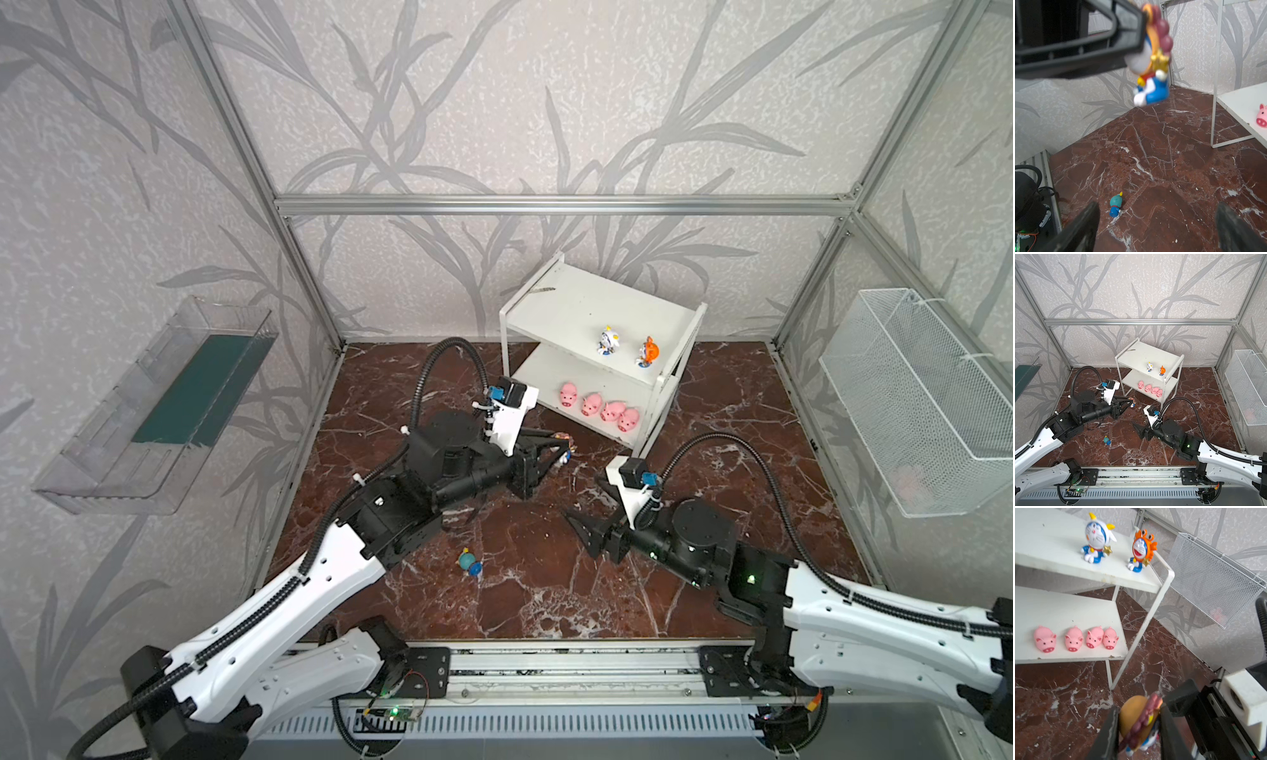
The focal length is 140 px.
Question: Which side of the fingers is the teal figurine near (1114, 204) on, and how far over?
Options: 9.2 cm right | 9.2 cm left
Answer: 9.2 cm left

